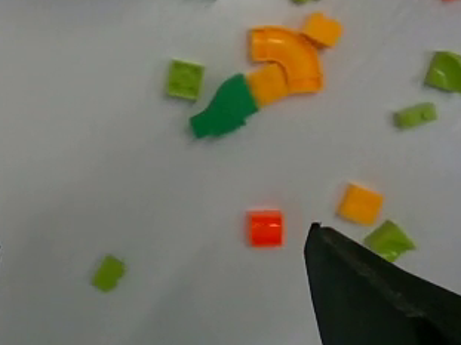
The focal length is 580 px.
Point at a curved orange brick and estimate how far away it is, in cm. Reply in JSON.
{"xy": [279, 45], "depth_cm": 26.8}
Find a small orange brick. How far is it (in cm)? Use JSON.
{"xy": [362, 205], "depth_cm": 28.1}
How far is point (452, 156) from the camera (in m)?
0.28
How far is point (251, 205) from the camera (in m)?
0.29
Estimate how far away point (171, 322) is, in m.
0.30
